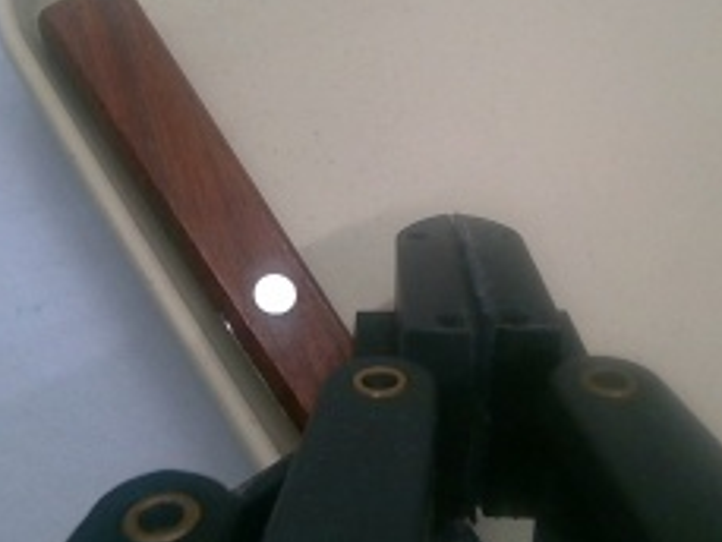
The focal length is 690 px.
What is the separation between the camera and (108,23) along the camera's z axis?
111 millimetres

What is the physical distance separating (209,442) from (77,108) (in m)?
0.06

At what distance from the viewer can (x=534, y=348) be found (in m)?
0.08

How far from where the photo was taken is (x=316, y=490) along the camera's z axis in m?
0.06

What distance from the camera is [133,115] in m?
0.10

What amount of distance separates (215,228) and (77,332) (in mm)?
27

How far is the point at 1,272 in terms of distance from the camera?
10.7 cm

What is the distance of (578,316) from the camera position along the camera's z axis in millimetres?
121

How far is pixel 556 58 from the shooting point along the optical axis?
14.3 centimetres

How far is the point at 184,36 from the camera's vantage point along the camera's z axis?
0.13m

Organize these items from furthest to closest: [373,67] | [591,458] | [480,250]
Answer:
1. [373,67]
2. [480,250]
3. [591,458]

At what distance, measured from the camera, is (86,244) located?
110 mm

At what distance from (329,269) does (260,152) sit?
2.5 centimetres

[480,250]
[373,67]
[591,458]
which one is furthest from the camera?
[373,67]

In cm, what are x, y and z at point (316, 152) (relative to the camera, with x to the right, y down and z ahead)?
(-0.8, -2.1, 12.3)

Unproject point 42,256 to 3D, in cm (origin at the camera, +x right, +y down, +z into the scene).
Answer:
(-5.0, -0.2, 10.8)

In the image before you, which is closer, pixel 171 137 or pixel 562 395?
pixel 562 395

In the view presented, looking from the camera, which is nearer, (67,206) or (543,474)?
(543,474)

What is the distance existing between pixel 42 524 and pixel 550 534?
0.222 feet

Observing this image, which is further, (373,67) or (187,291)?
(373,67)

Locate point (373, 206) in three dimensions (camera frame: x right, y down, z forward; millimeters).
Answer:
(2, -11, 122)
